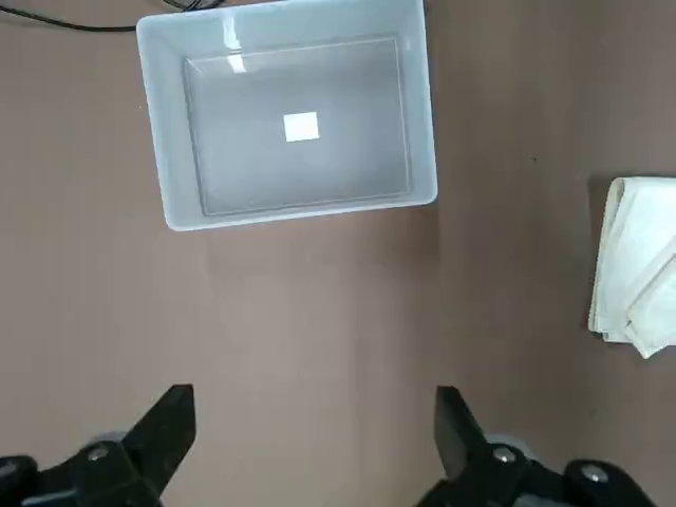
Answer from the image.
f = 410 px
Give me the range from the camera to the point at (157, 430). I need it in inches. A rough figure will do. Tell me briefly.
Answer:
Looking through the camera, the point at (157, 430) is about 4in away.
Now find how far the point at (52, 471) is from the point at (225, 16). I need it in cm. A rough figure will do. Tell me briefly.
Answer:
The straight-line distance between the point at (225, 16) and the point at (52, 471) is 49cm.
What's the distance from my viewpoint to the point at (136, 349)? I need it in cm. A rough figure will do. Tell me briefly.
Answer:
In camera coordinates, the point at (136, 349) has a depth of 61cm.
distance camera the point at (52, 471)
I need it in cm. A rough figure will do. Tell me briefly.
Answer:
From the viewpoint of this photo, the point at (52, 471) is 10cm away.
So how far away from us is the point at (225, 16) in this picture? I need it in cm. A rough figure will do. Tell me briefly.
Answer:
From the viewpoint of this photo, the point at (225, 16) is 46cm away.
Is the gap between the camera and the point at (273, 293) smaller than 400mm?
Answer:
no
